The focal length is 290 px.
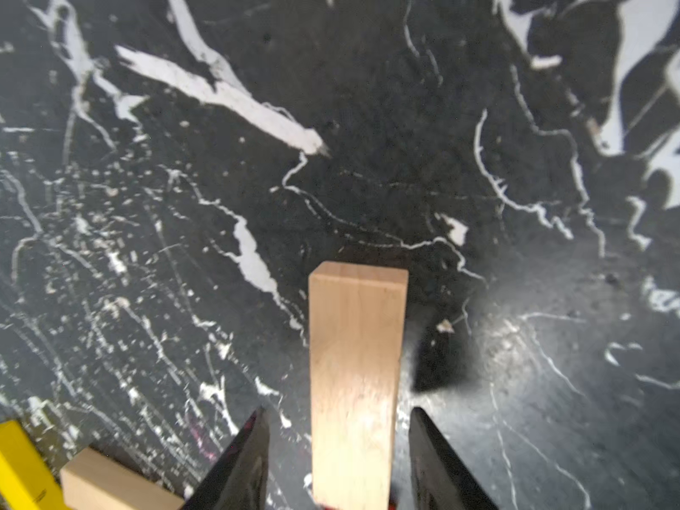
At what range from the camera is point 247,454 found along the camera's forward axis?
2.76 inches

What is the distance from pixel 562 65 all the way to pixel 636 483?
4.81 inches

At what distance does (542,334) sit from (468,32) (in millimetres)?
83

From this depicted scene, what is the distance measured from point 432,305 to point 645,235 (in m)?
0.057

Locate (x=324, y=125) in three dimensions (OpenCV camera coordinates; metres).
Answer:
(-0.005, -0.037, 0.089)

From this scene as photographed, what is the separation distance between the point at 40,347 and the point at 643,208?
0.267 meters

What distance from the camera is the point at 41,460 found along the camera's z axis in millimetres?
192

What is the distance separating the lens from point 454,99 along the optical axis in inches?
3.07

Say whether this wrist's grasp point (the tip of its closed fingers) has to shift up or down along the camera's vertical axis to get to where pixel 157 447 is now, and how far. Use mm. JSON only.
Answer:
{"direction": "down", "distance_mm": 46}

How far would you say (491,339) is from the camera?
0.092m

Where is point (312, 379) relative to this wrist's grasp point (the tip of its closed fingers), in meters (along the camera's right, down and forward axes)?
(-0.010, -0.013, 0.001)

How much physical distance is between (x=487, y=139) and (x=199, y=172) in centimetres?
9.5

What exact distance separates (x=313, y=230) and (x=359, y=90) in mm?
42

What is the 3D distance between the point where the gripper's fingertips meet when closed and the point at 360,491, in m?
0.030

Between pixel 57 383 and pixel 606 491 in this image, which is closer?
pixel 606 491

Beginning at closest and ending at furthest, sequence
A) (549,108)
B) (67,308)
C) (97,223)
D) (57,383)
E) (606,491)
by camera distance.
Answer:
(549,108)
(606,491)
(97,223)
(67,308)
(57,383)

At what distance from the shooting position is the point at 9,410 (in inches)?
7.41

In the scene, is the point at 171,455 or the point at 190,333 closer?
the point at 190,333

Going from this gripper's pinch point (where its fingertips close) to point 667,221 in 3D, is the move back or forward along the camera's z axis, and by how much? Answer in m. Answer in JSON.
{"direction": "back", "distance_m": 0.022}

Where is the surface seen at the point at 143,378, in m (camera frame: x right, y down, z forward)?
(-0.099, 0.058, 0.143)

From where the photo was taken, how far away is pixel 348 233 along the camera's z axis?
96 mm

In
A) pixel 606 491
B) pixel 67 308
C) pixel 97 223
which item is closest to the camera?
pixel 606 491

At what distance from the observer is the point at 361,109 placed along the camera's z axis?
8.5 cm

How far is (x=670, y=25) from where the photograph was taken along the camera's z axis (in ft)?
0.209

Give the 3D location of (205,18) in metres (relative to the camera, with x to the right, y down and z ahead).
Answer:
(-0.042, -0.069, 0.090)

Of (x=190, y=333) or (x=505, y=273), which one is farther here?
(x=190, y=333)

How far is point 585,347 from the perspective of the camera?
0.085 metres
